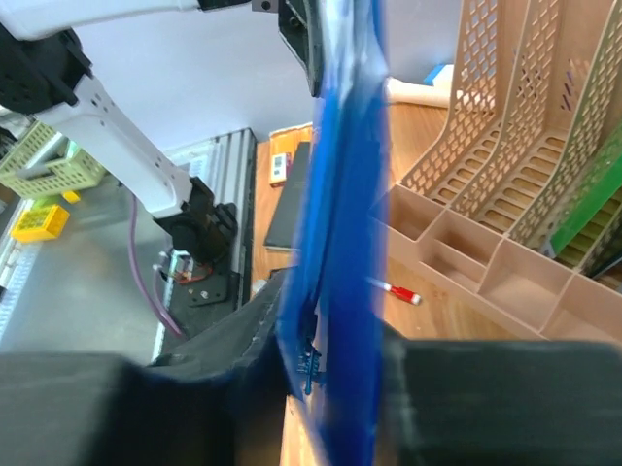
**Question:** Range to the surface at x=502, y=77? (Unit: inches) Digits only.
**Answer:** 24.4

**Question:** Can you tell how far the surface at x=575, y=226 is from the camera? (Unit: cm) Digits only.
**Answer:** 38.9

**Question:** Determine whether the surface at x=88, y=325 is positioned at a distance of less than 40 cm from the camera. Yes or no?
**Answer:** No

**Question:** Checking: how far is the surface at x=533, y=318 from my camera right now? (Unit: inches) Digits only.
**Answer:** 18.5

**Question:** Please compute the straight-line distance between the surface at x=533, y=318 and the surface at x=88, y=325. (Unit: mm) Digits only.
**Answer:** 681

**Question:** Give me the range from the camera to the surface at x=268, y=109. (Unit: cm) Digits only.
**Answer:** 86.0

